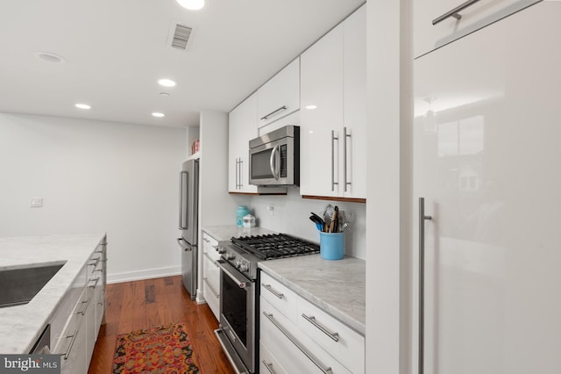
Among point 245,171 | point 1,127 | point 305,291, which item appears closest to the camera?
point 305,291

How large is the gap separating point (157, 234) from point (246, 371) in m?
3.11

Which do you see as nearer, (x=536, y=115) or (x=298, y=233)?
(x=536, y=115)

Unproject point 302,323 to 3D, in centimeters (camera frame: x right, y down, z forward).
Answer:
(11, 66, 139)

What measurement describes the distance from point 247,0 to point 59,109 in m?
3.27

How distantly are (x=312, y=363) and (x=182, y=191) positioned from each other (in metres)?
3.13

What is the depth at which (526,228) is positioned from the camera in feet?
1.99

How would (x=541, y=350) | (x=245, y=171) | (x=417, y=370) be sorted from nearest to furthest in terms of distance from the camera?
(x=541, y=350)
(x=417, y=370)
(x=245, y=171)

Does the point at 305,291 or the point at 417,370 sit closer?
the point at 417,370

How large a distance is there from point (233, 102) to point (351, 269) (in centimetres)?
228

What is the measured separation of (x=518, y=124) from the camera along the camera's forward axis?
2.03 ft

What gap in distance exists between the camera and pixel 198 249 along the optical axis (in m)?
3.48

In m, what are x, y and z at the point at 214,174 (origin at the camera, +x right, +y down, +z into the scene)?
(-0.82, -0.16, 3.55)

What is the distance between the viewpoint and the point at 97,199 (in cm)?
418

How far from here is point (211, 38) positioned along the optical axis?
5.96 feet

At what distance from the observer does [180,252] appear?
15.2ft

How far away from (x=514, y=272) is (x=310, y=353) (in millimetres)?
982

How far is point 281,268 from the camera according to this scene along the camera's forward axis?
1698 mm

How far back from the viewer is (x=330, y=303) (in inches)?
47.0

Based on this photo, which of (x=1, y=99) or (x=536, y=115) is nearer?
(x=536, y=115)

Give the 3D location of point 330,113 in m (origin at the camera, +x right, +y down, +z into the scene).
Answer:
(0.30, -0.44, 1.73)

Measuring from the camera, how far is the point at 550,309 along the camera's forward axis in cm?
57

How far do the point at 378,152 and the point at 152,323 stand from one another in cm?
303
